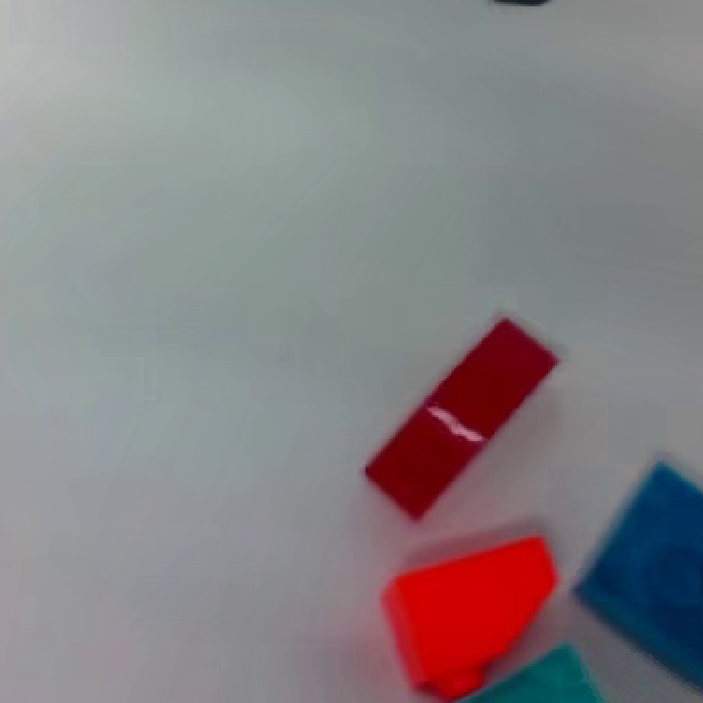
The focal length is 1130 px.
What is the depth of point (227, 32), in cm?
29.7
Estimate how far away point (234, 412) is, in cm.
24.8
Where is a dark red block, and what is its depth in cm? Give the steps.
Location: (462, 416)
Opposite edges: (389, 497), (530, 337)
Size in the image = √((530 − 389)² + (497 − 337)²) = 213 px
Physical size ≈ 4.7 cm
Depth = focal length × physical size ÷ size in the image = 1130 × 4.7 ÷ 213 = 24.9 cm
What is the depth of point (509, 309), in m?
0.26
